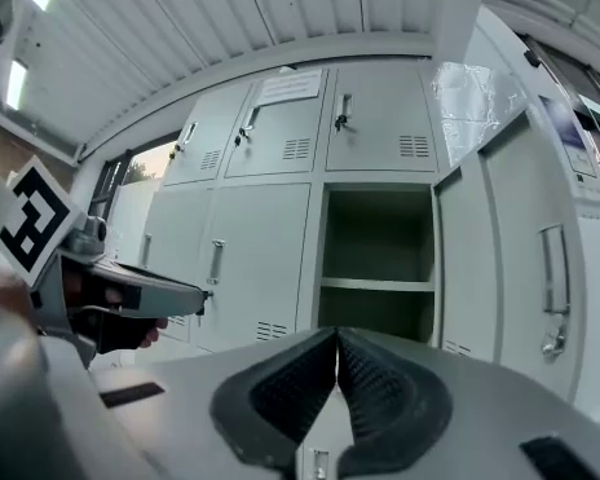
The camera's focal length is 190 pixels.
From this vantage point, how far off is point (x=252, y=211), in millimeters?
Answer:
The depth is 467 millimeters.
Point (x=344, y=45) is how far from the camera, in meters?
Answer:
Roughly 1.003 meters from the viewpoint.
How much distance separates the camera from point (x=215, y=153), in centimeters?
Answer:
I'd estimate 56.4 centimeters.
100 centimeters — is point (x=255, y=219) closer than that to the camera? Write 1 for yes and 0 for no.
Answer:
1
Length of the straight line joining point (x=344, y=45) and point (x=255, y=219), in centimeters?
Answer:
About 149.4 centimeters.
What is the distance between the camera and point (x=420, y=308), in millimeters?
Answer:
About 531 millimeters.
